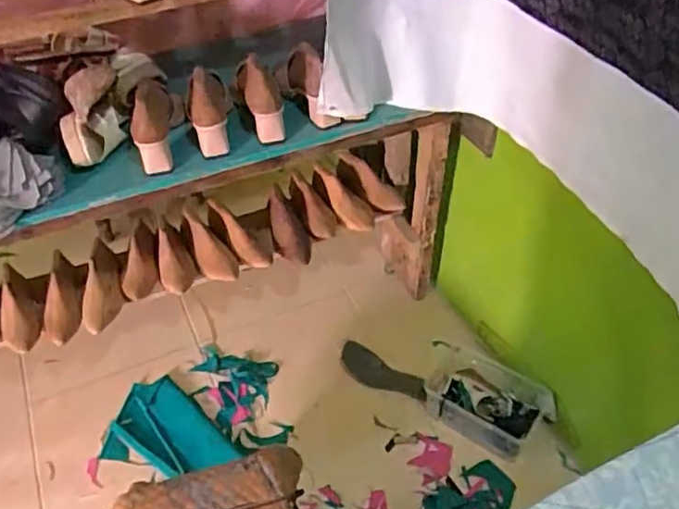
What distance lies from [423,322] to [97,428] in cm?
82.0

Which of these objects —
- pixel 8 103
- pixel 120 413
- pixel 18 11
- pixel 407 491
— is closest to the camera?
pixel 8 103

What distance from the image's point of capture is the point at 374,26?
3.820ft

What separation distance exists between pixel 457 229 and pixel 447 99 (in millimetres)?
385

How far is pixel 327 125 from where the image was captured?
3.847 feet

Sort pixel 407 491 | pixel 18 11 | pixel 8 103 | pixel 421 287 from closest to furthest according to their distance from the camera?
1. pixel 8 103
2. pixel 18 11
3. pixel 407 491
4. pixel 421 287

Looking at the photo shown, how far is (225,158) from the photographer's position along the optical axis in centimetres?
110.0

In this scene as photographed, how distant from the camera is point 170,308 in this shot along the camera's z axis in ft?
5.450

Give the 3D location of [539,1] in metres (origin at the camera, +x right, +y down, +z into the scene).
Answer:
(0.318, -0.403, 1.005)

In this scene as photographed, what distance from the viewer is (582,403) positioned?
4.465 ft

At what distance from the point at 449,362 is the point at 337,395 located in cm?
27.5

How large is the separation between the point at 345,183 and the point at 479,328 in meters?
0.492

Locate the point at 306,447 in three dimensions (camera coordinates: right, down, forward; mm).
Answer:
(-73, 422, 1400)

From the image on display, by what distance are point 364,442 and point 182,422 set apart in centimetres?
41.7

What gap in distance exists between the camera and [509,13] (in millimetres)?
1120

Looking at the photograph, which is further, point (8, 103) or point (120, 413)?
point (120, 413)

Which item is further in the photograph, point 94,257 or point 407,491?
point 94,257

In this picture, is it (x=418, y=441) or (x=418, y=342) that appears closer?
(x=418, y=441)

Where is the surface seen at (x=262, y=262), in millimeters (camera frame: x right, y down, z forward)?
(-172, 17, 1422)

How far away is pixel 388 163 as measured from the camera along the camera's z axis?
5.100 ft

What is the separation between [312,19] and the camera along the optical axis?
5.167ft

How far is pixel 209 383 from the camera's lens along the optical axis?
151.8 cm

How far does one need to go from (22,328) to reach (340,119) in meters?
0.787
